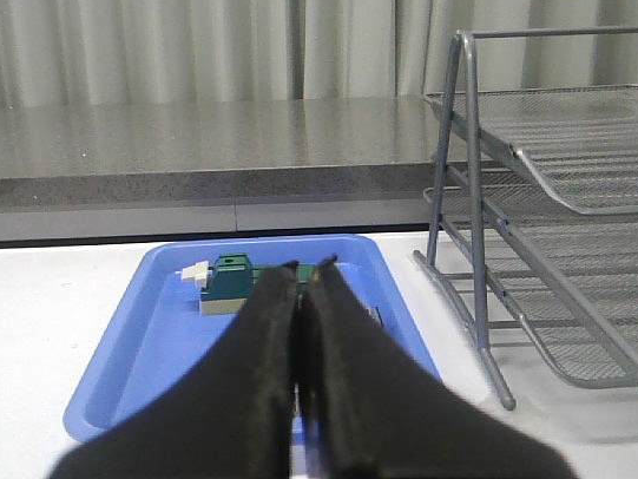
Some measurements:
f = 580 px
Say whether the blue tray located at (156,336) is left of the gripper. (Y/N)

Y.

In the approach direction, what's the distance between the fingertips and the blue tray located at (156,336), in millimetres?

346mm.

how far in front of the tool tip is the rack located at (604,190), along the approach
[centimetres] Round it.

33cm.

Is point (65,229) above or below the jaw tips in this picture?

Above.

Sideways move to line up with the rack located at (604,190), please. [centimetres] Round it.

Right 25cm.

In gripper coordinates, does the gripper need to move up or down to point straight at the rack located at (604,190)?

Down.

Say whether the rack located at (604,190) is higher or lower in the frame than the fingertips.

Higher.

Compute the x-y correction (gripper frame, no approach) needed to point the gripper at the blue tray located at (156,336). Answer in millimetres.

Left 122mm, down 252mm.

